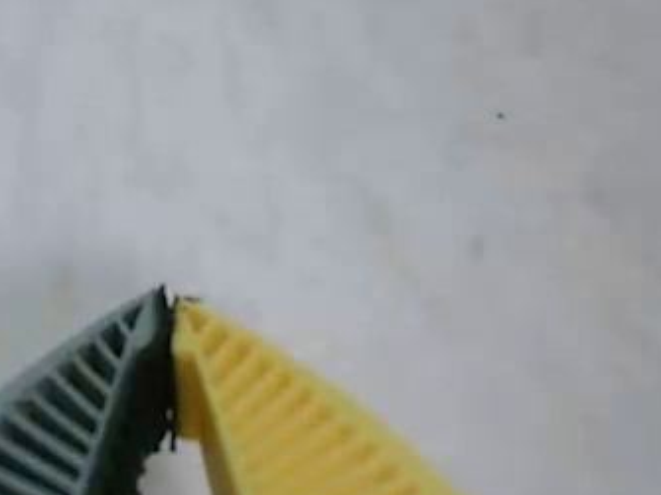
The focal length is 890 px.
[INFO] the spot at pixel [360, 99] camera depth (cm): 14.6
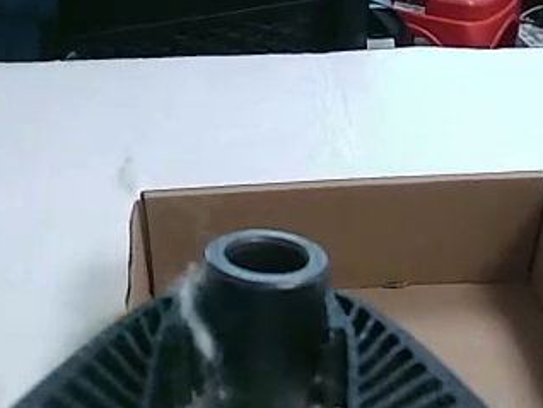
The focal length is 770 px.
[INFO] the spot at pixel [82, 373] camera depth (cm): 10.8
